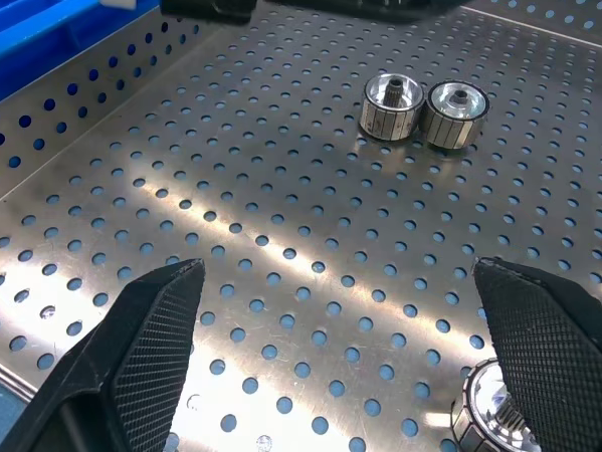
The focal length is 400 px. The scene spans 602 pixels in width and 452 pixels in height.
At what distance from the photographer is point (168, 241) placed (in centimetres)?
19.9

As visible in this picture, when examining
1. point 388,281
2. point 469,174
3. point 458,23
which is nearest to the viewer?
point 388,281

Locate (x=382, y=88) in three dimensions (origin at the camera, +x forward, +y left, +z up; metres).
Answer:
(0.252, -0.051, 0.086)

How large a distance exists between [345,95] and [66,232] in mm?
194

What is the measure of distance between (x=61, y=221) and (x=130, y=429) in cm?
17.2

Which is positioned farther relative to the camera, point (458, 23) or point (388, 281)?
point (458, 23)

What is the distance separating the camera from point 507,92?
0.955ft

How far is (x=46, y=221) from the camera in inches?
7.88

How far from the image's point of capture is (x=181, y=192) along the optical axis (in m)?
0.22

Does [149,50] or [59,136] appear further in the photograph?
[149,50]

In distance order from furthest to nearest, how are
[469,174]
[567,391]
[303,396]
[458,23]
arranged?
[458,23] > [469,174] > [303,396] > [567,391]

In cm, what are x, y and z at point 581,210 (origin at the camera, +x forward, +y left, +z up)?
(22.9, -16.1, 0.9)

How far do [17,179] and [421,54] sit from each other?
11.41 inches

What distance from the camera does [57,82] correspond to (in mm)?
207

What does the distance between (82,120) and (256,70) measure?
124 mm

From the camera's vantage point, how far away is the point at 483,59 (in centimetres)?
31.4

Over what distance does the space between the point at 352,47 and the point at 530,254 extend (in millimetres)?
205

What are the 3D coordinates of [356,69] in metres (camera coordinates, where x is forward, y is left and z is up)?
(0.298, -0.042, 0.117)

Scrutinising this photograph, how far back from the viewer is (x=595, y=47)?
33.2cm

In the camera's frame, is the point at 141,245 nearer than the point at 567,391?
No

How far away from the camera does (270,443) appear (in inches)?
5.92

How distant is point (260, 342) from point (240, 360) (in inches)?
0.45

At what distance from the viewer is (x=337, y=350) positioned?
6.81 inches
